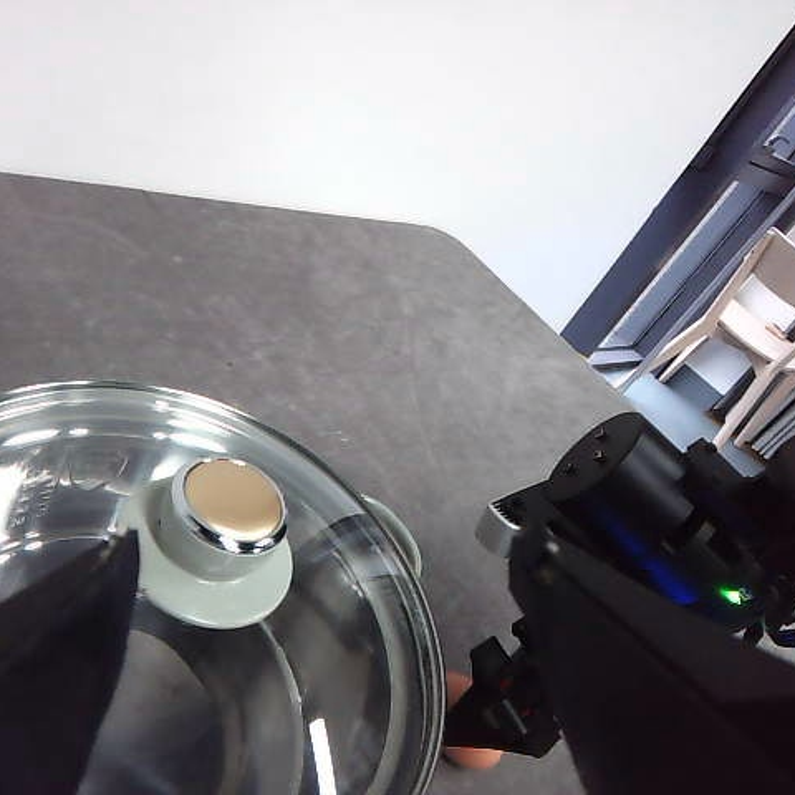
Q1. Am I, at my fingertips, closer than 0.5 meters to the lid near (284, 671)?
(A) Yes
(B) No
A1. (A)

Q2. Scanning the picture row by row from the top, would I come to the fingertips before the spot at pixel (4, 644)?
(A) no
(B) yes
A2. (B)

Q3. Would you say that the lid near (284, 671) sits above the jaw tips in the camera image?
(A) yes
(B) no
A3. (B)

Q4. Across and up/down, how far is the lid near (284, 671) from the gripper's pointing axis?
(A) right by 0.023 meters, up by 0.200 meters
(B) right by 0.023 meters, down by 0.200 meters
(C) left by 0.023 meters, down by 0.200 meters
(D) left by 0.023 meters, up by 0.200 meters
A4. (C)

